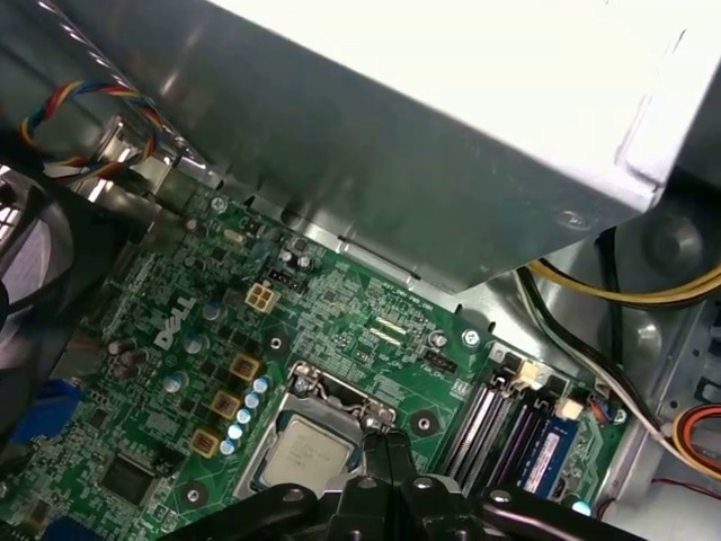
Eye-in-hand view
Along the viewing axis, the silvery square cpu seen at column 306, row 453 lies beyond point column 142, row 54 by 3.2 inches.
Along the viewing axis, point column 194, row 149 lies beyond point column 206, row 135 by 1.4 inches.
The camera is separated from point column 690, row 212 by 8.6 inches.
The nearer to the camera, of point column 578, row 343 and point column 65, row 303, is point column 65, row 303.
The Euclidean distance from the green motherboard seen at column 169, row 372 to the silvery square cpu seen at column 306, row 453 measures 2.9 inches.
The real-world distance between point column 194, row 149 and point column 347, row 242 is approximately 3.2 inches.
